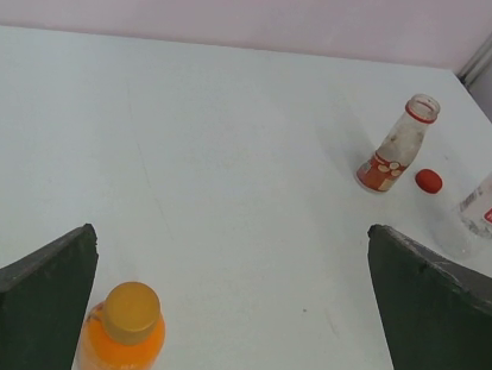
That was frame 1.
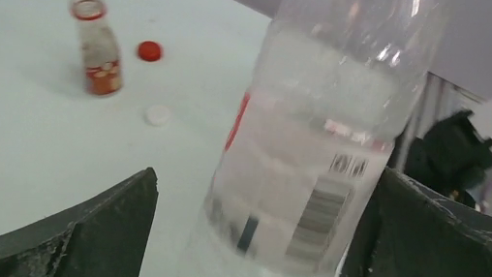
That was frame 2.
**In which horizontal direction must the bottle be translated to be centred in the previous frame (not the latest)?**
right

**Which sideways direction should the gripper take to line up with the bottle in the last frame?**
right

